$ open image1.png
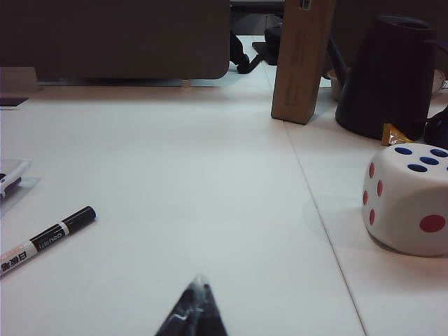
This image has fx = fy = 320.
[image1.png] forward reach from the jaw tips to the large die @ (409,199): 16.2cm
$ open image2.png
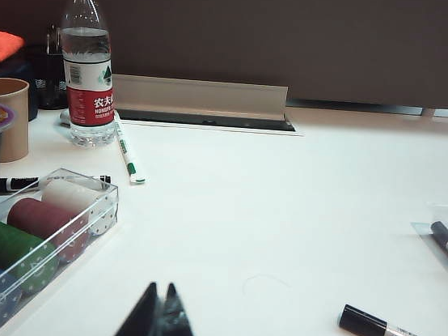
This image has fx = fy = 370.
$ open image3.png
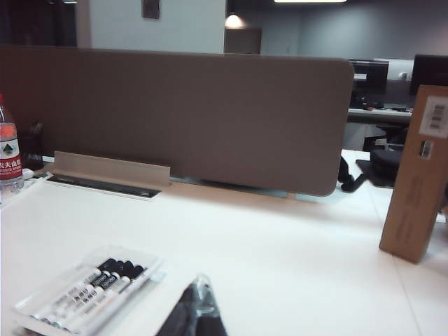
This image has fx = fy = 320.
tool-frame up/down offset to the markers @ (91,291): down by 26.7cm
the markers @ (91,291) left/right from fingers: left by 16.9cm
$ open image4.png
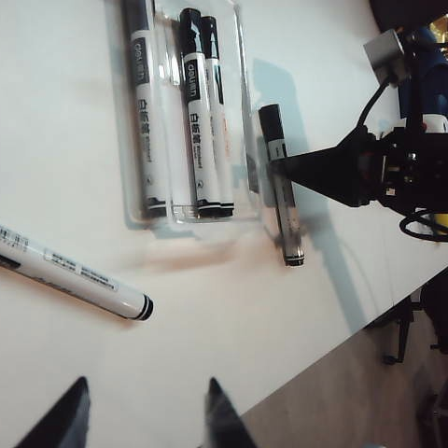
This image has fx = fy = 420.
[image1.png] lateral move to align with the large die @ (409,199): right by 16.3cm
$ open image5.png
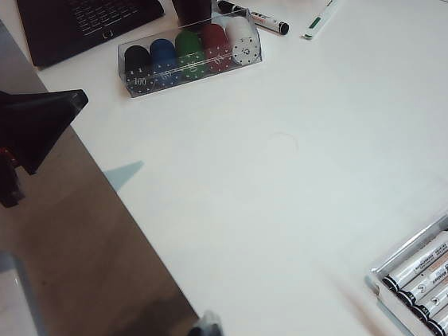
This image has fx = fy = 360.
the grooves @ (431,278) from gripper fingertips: 28.2cm
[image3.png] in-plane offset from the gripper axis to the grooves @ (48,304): left by 20.9cm, then down by 25.8cm
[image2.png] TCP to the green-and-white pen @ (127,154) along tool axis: 37.8cm
